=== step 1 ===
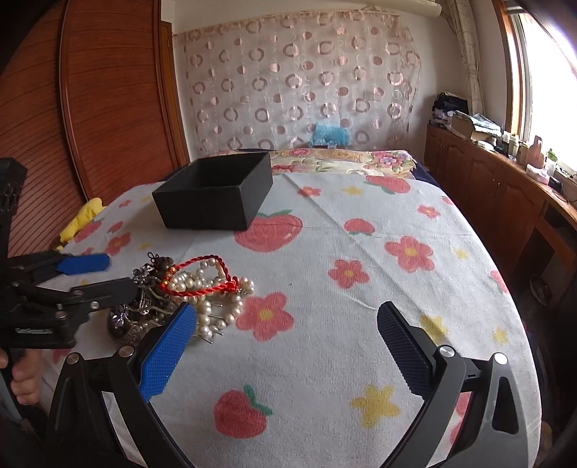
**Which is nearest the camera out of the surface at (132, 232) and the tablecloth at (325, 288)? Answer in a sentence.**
When the surface at (132, 232) and the tablecloth at (325, 288) are compared by distance to the camera, the closer is the tablecloth at (325, 288).

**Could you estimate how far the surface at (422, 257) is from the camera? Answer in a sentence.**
The estimated depth of the surface at (422, 257) from the camera is 196 mm.

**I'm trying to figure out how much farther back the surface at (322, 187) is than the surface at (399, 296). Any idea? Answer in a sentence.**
Compared with the surface at (399, 296), the surface at (322, 187) is farther from the lens by 168 mm.

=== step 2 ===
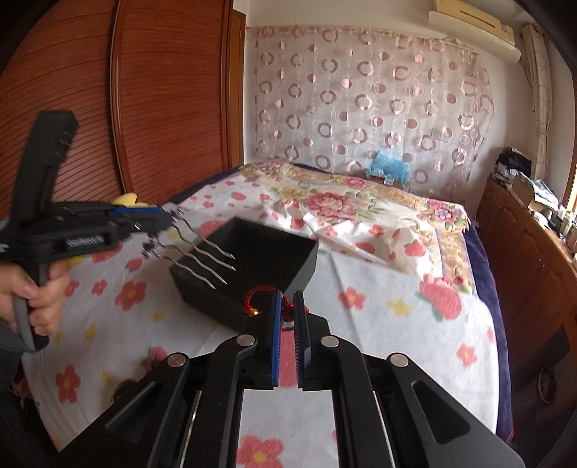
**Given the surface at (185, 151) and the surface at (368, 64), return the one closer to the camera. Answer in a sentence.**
In this photo, of the surface at (185, 151) and the surface at (368, 64), the one closer to the camera is the surface at (185, 151).

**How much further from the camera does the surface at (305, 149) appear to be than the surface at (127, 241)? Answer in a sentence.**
From the viewpoint, the surface at (305, 149) is farther than the surface at (127, 241) by approximately 1689 mm.

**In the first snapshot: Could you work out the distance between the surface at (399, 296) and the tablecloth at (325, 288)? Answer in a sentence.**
The real-world distance between the surface at (399, 296) and the tablecloth at (325, 288) is approximately 65 mm.

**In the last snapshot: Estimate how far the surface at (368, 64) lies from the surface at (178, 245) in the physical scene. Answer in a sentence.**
The real-world distance between the surface at (178, 245) and the surface at (368, 64) is approximately 2006 mm.

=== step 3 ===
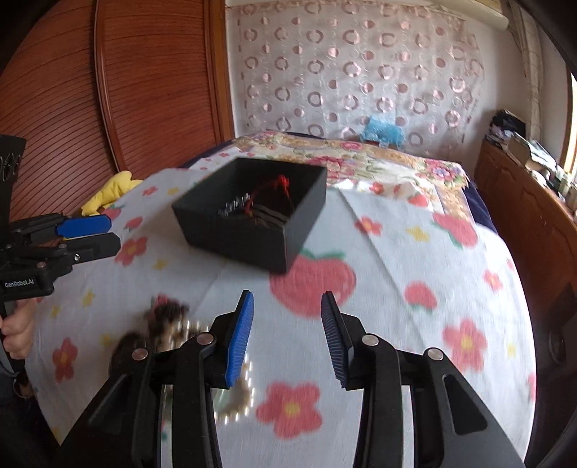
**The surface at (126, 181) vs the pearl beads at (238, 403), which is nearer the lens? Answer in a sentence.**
Looking at the surface at (126, 181) and the pearl beads at (238, 403), what sits nearer the lens is the pearl beads at (238, 403).

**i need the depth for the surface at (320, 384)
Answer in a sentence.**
The distance between the lens and the surface at (320, 384) is 129 mm.

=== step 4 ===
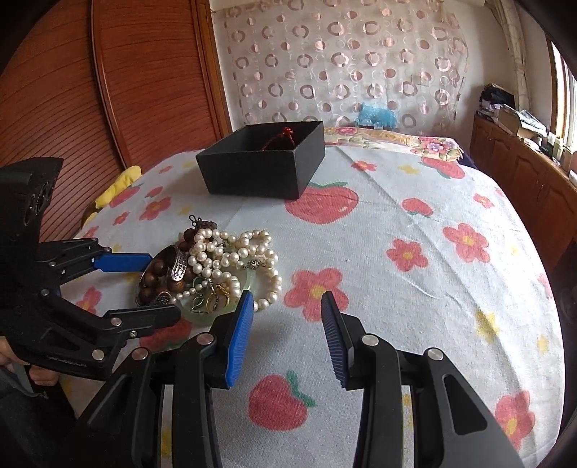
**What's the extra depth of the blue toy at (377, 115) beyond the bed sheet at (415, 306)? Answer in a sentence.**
Relative to the bed sheet at (415, 306), the blue toy at (377, 115) is further back by 1508 mm.

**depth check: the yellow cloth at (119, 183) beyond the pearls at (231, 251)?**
yes

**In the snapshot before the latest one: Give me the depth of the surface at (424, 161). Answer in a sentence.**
Relative to the camera, the surface at (424, 161) sits at a depth of 1072 mm.

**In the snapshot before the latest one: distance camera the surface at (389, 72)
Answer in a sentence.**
The z-distance from the camera to the surface at (389, 72) is 1301 mm.

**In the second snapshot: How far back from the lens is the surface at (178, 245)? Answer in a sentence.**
Measured from the camera, the surface at (178, 245) is 344 mm away.

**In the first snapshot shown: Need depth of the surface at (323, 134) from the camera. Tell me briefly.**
The scene depth at the surface at (323, 134) is 1893 mm.

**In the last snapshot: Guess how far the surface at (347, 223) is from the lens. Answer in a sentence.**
Seen from the camera, the surface at (347, 223) lies at a depth of 200 mm.

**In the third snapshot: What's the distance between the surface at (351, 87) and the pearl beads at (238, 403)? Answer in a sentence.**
The distance separating the surface at (351, 87) and the pearl beads at (238, 403) is roughly 2112 mm.

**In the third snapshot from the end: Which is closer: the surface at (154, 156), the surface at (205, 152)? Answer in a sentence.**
Of the surface at (205, 152) and the surface at (154, 156), the one nearer the lens is the surface at (154, 156).

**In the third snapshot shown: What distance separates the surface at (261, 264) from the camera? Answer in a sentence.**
Seen from the camera, the surface at (261, 264) lies at a depth of 202 mm.

